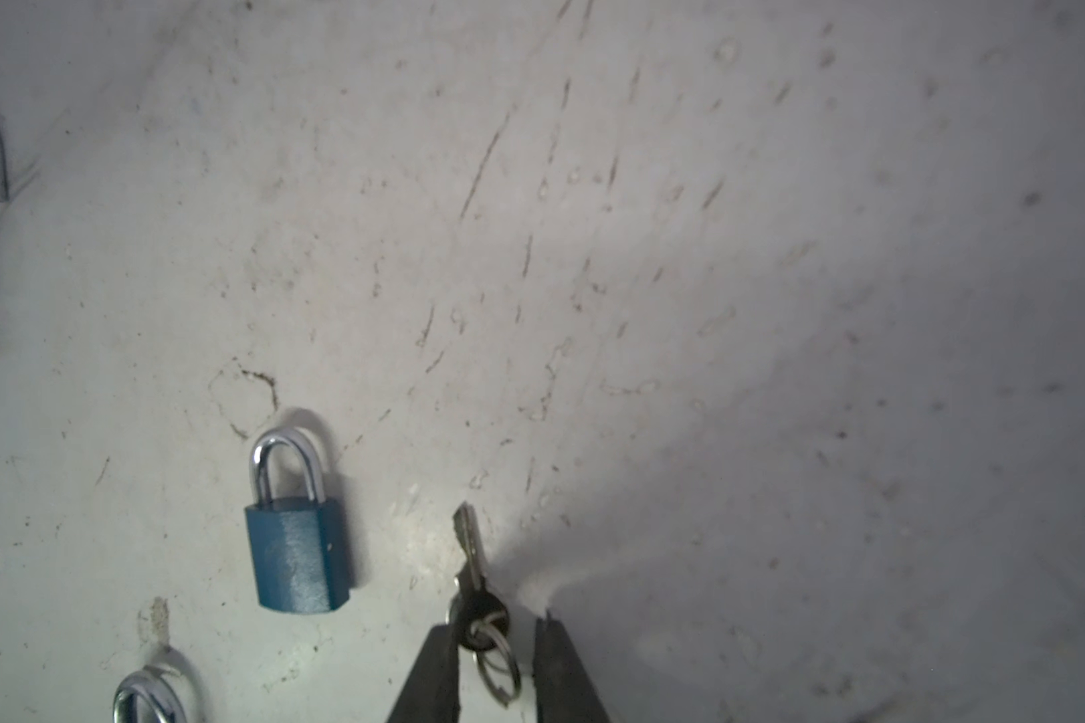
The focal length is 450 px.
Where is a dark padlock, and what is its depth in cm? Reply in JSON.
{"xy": [296, 525], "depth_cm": 10.8}
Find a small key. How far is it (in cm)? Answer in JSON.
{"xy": [475, 606], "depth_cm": 10.0}
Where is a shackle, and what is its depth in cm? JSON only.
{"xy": [283, 436], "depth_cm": 11.1}
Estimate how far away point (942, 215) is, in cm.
6.6
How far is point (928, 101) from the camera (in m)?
0.066
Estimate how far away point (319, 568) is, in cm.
10.8
